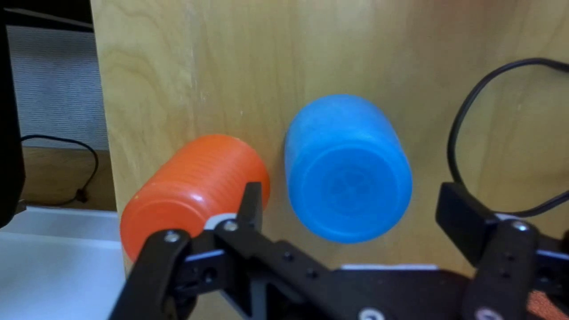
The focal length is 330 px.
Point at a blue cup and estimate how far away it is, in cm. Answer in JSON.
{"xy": [346, 163], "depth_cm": 15.1}
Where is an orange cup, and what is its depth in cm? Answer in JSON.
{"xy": [194, 189], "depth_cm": 16.1}
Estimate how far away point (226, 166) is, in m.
0.192
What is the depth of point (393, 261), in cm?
24.8
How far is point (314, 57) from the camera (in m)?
0.213
